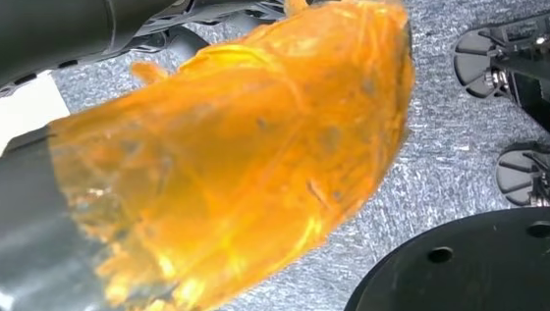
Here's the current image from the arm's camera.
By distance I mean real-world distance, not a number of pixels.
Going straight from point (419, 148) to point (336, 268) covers 0.40 m.
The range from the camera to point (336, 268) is 1.04 m.
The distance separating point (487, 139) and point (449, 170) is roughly 0.09 m.
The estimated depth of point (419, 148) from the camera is 0.77 m.
